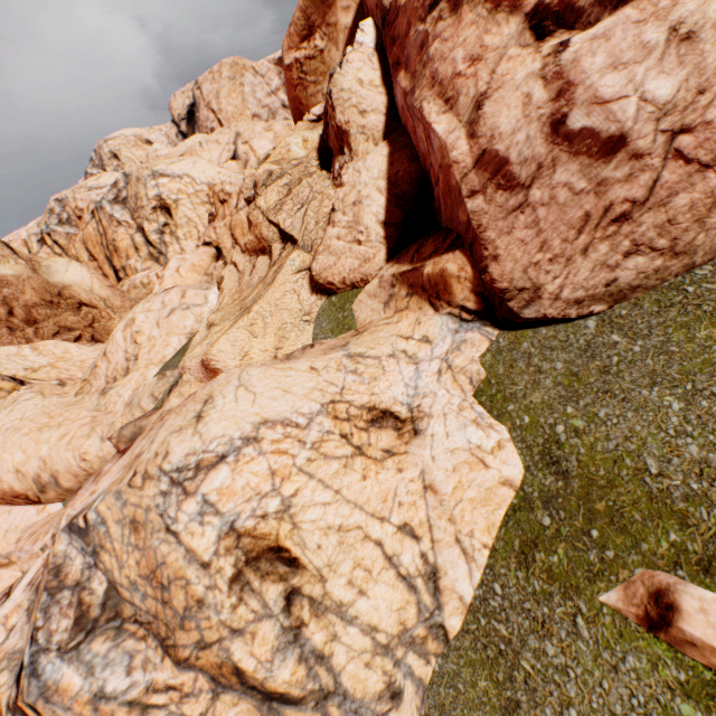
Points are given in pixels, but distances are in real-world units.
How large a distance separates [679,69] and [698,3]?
46cm

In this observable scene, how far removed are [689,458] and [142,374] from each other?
1211 cm

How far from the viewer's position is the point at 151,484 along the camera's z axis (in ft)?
11.2

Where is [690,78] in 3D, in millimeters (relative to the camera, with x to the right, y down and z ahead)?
(2883, -2418, 3102)

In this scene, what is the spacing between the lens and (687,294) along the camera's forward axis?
131 inches

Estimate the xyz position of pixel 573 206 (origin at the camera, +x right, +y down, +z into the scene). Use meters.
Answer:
(2.24, -1.57, 3.72)

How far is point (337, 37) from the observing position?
8.48 meters

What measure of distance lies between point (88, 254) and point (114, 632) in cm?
5396

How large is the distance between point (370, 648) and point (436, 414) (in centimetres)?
235

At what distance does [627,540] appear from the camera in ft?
9.61

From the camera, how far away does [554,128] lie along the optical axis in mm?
3566

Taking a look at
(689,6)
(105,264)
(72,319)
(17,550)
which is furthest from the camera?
(105,264)

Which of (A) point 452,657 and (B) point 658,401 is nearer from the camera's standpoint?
(B) point 658,401

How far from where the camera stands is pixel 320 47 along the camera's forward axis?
8789mm

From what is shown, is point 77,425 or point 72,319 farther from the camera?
point 72,319

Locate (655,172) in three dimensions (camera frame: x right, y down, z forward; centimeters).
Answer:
(279, -174, 336)

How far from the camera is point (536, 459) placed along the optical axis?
144 inches

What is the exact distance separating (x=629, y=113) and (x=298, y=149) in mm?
6655

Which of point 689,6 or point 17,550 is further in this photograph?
point 17,550

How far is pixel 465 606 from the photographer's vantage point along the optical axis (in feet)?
11.7

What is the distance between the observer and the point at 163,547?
3.22 meters

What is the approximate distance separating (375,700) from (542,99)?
5918 millimetres

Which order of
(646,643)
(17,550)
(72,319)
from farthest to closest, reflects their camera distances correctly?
1. (72,319)
2. (17,550)
3. (646,643)
